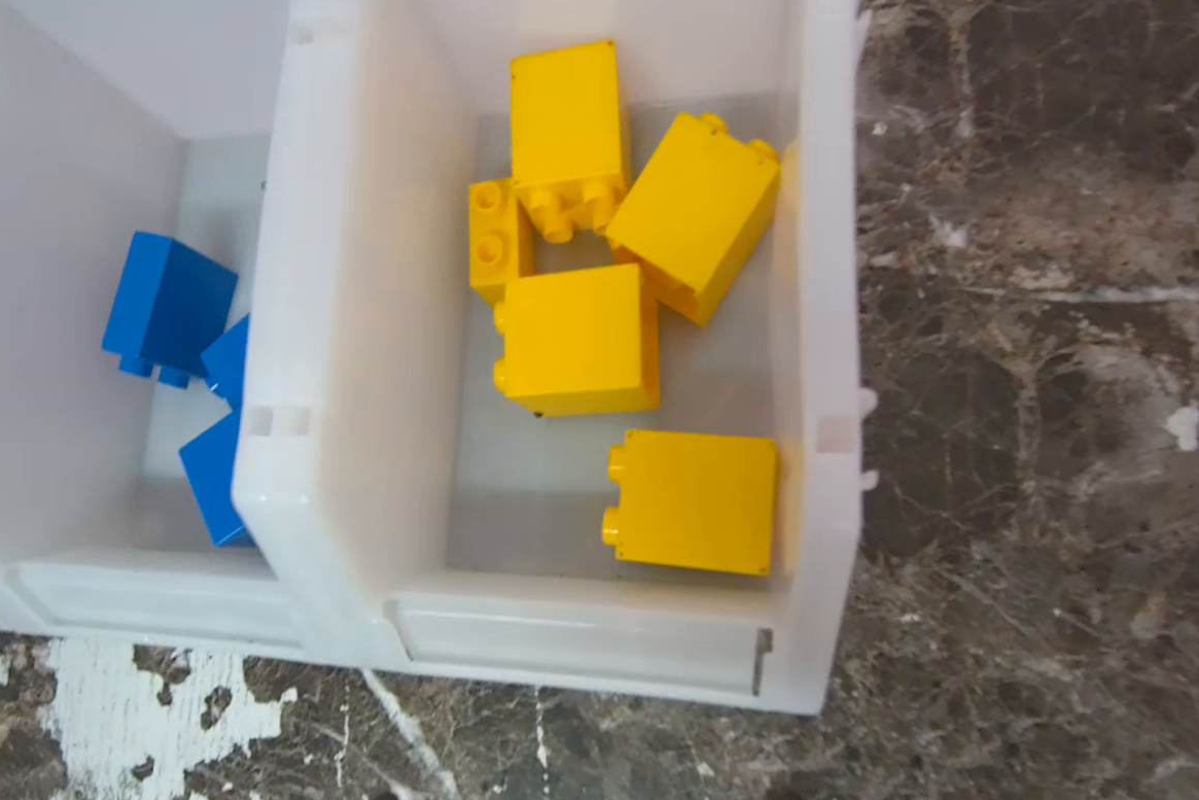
true width of the bigger yellow lego at pixel (568, 114) - 3 centimeters.
distance between the small yellow lego at pixel (699, 483) and the blue lego at pixel (170, 303) - 18 centimeters.
shallower of the small yellow lego at pixel (699, 483) and the blue lego at pixel (170, 303) - The small yellow lego.
